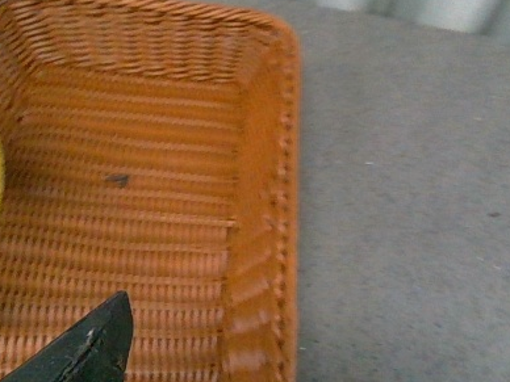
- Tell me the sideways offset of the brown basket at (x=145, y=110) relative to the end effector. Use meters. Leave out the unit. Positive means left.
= 0.130
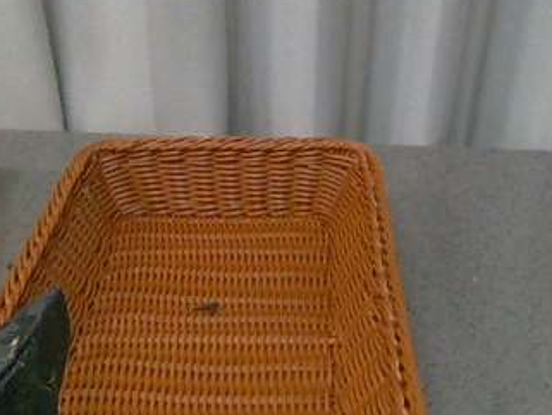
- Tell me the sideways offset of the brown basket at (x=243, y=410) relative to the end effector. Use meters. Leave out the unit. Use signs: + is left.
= 0.031
